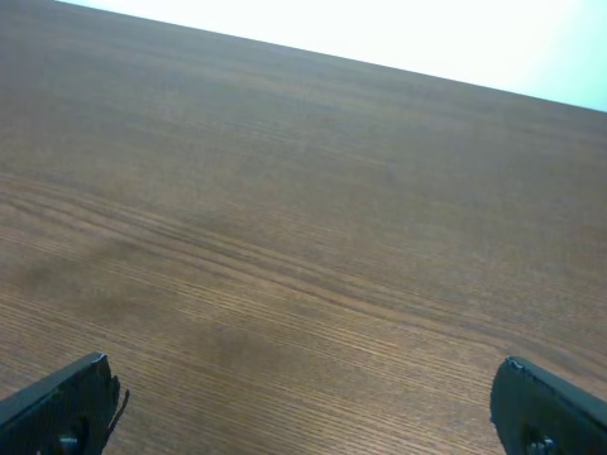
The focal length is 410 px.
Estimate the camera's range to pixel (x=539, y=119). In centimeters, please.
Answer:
Looks like 50 centimeters.
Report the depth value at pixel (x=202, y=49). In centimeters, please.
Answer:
Somewhere near 56 centimeters.
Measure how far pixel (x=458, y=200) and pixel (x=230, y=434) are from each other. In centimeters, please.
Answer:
It comes to 27 centimeters.
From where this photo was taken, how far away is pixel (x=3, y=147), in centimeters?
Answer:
Depth: 37 centimeters.
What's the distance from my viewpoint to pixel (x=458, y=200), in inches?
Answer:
Approximately 15 inches.
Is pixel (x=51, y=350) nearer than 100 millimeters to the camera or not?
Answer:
no
